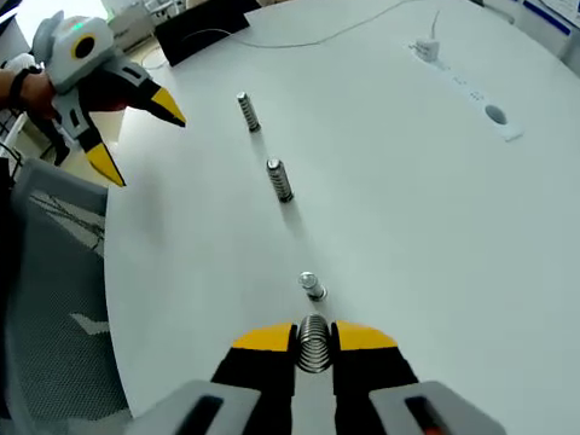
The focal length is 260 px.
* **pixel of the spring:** column 311, row 355
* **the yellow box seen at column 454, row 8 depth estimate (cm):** no yellow box in view
